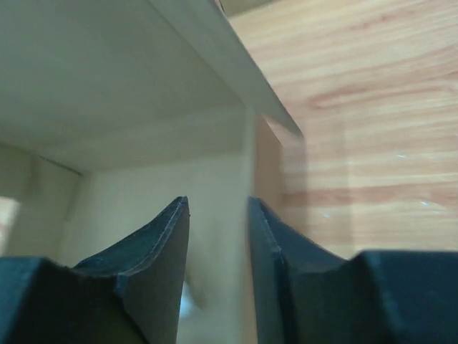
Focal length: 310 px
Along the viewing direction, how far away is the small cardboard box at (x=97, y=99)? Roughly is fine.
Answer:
22 cm
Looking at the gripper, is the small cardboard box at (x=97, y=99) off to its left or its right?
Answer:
Left
